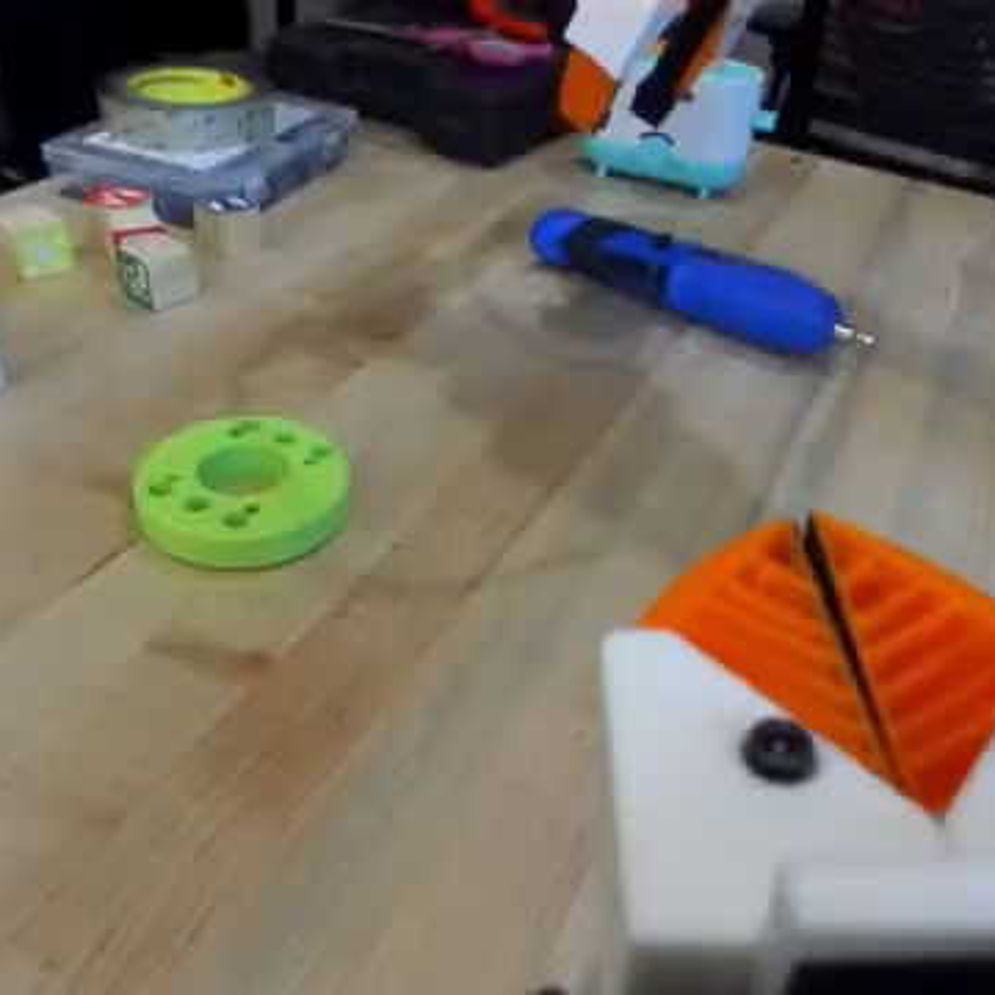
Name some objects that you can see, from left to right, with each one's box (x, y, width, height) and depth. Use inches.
- wooden toy block: [86, 188, 80, 75], 23.2 in
- tape roll: [100, 64, 174, 88], 25.6 in
- wooden toy block: [116, 232, 83, 78], 21.7 in
- green plastic ring: [133, 417, 218, 152], 17.5 in
- wooden toy block: [196, 196, 67, 64], 24.2 in
- black tool case: [268, 22, 293, 144], 30.3 in
- pink scissors: [321, 19, 235, 47], 31.8 in
- blue electric screwdriver: [531, 207, 331, 147], 23.0 in

